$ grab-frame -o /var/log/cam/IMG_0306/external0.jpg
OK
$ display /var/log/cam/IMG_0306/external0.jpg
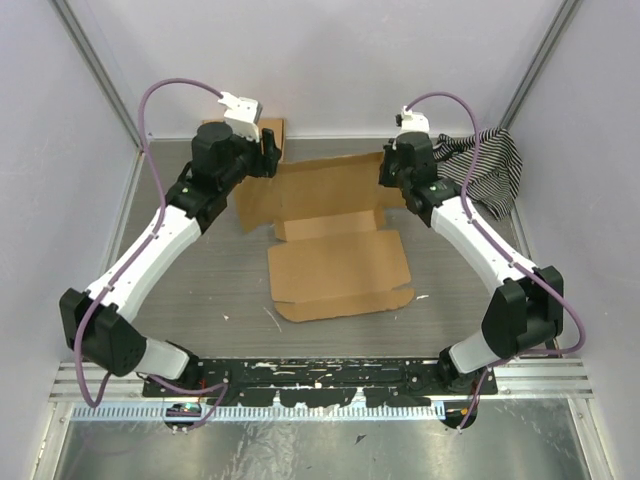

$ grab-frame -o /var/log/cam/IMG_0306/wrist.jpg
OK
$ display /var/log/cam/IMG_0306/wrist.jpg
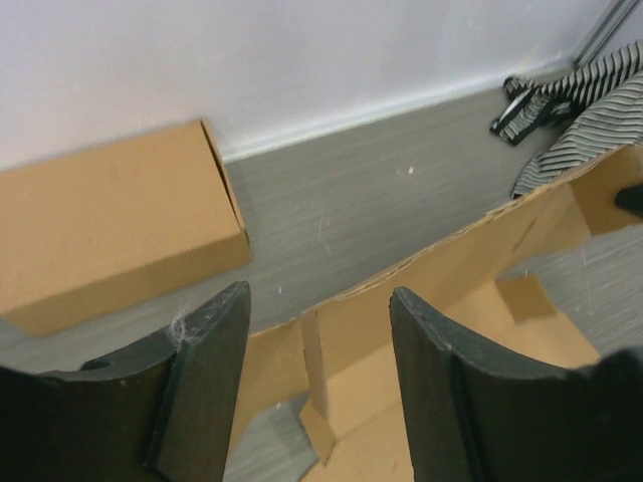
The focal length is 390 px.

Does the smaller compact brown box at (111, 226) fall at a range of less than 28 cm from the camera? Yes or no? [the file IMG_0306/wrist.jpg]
no
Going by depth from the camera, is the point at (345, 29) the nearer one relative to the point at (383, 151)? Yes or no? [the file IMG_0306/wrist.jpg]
yes
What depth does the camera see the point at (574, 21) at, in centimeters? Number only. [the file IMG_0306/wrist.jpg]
64.3
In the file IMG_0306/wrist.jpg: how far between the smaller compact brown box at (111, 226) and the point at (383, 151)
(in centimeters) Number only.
38.0
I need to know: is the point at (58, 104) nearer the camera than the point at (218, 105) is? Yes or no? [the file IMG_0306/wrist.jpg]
yes
